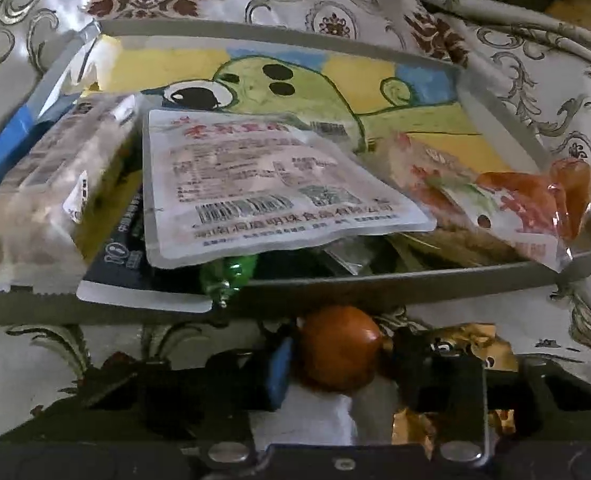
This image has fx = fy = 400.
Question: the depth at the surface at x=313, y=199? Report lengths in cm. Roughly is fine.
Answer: The z-distance from the camera to the surface at x=313, y=199 is 14 centimetres.

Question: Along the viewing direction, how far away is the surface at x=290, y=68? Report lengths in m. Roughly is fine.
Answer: Relative to the camera, the surface at x=290, y=68 sits at a depth of 0.31 metres.

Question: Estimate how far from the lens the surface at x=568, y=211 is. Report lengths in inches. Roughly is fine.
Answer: The surface at x=568, y=211 sits 8 inches from the camera.

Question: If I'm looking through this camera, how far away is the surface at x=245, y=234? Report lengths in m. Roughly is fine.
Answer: In camera coordinates, the surface at x=245, y=234 has a depth of 0.12 metres.

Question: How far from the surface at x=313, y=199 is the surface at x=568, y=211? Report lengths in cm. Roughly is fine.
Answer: Taking depth into account, the surface at x=568, y=211 and the surface at x=313, y=199 are 16 centimetres apart.

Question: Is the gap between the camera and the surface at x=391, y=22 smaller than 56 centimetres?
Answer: Yes

